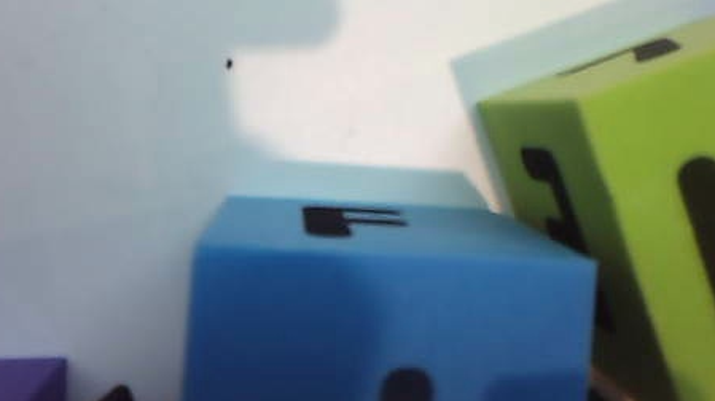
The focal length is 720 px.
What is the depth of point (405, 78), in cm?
13.7
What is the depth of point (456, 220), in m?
0.121
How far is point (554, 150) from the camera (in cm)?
10.6
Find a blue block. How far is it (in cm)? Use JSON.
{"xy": [389, 357], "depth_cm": 8.8}
